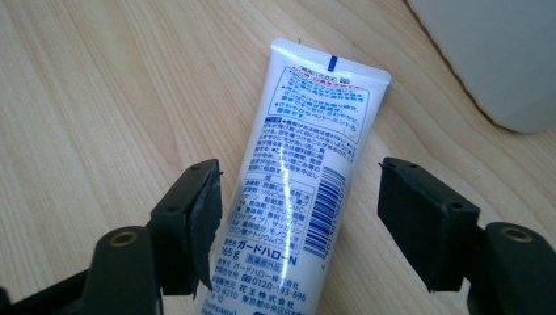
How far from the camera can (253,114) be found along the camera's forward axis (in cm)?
14.5

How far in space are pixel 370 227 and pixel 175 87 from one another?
11.8cm

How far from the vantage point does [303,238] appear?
95 mm

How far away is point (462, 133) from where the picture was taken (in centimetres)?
14.3

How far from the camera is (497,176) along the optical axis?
13.7 centimetres

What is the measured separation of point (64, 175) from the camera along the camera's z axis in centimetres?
13.3

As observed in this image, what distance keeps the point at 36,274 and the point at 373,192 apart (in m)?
0.152

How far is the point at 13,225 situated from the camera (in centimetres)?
12.6

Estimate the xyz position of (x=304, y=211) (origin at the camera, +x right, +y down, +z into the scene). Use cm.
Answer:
(0.9, 1.9, 9.9)

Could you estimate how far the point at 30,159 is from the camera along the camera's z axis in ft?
0.441

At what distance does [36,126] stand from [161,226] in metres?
0.123

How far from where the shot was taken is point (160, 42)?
0.509 feet

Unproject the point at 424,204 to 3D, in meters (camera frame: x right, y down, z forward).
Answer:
(0.038, 0.012, 0.073)

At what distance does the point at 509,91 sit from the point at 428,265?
3.97 inches

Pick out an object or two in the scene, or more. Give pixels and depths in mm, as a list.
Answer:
- white tube (304, 171): 106 mm

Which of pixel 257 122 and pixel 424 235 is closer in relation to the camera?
pixel 424 235

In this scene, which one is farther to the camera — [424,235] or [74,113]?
[74,113]

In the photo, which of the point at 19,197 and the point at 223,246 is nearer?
the point at 223,246
